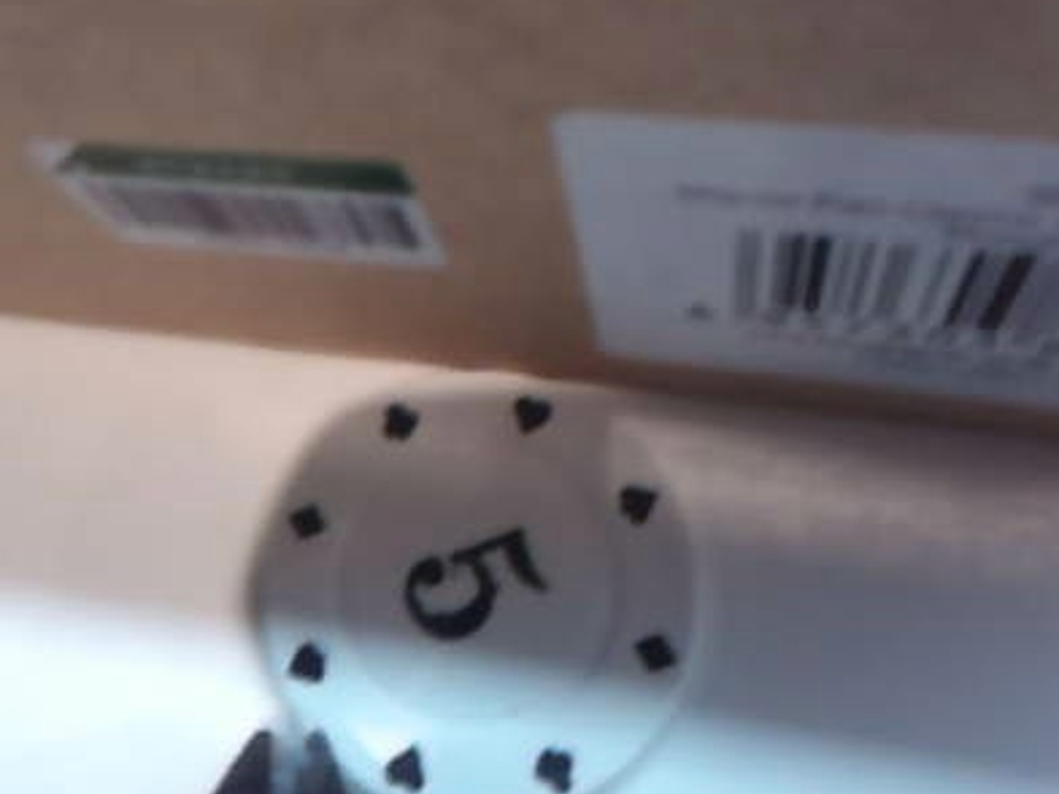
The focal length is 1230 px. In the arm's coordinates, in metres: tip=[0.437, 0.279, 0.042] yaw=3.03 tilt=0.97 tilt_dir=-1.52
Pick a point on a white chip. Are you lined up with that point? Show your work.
White chip: at (471, 603)
Where the gripper would land, going straight down: (332, 744)
Offset right in the picture ≈ 0.012 m
Offset up in the picture ≈ 0.011 m
Picture right, in the arm's axes = (cos(yaw), sin(yaw)) = (cos(3.03), sin(3.03)) = (-0.994, 0.111)
Picture up, in the arm's axes = (-sin(yaw), cos(yaw)) = (-0.111, -0.994)
Move = offset right * picture right + offset up * picture up = 0.012 * (-0.994, 0.111) + 0.011 * (-0.111, -0.994) = (-0.013, -0.010) m
New position = tip + move = (0.437, 0.279) + (-0.013, -0.010) = (0.424, 0.269) m
Length of the move = sqrt((-0.013)^2 + (-0.010)^2) = 0.016 m
Lined up (within 0.02 m)? 0.016 < 0.02, so yes
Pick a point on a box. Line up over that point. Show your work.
Box: at (336, 130)
Where the gripper would land, going straight down: (332, 744)
Offset right in the picture ≈ 0.012 m
Offset up in the picture ≈ 0.033 m
Picture right, in the arm's axes = (cos(yaw), sin(yaw)) = (cos(3.03), sin(3.03)) = (-0.994, 0.111)
Picture up, in the arm's axes = (-sin(yaw), cos(yaw)) = (-0.111, -0.994)
Move = offset right * picture right + offset up * picture up = 0.012 * (-0.994, 0.111) + 0.033 * (-0.111, -0.994) = (-0.016, -0.031) m
New position = tip + move = (0.437, 0.279) + (-0.016, -0.031) = (0.421, 0.248) m
Length of the move = sqrt((-0.016)^2 + (-0.031)^2) = 0.035 m
Lined up before moving (within 0.02 m)? 0.035 >= 0.02, so no
